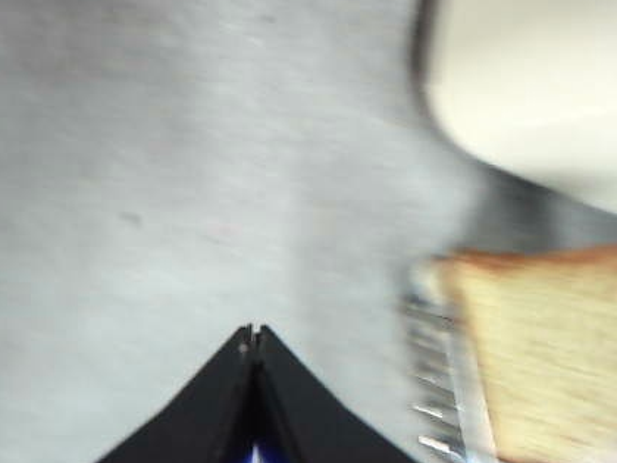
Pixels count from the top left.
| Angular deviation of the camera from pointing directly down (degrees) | 26° |
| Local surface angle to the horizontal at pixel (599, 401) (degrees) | 85° |
